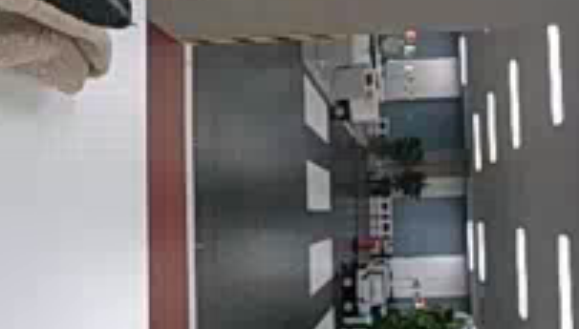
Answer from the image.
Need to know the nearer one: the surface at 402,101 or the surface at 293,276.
The surface at 293,276
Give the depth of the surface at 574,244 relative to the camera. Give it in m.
5.9 metres
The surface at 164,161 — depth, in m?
3.1 metres
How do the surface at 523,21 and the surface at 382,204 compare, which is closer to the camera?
The surface at 523,21
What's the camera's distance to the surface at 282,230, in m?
5.5 metres
